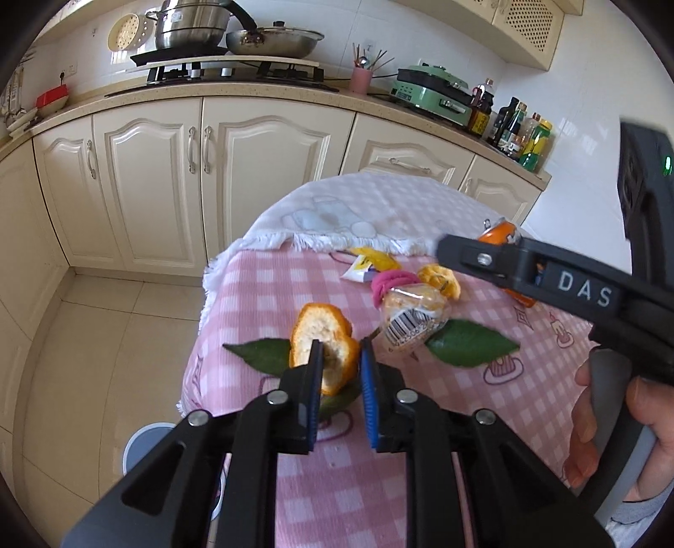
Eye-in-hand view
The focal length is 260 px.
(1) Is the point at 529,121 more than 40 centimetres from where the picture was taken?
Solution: Yep.
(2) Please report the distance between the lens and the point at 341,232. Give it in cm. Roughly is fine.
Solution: 23 centimetres.
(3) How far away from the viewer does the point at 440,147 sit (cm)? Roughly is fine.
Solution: 66 centimetres.
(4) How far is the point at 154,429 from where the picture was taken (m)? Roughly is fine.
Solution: 0.39 metres.
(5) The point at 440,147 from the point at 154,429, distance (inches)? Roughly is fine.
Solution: 41 inches.
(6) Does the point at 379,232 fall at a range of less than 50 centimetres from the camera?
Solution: Yep.
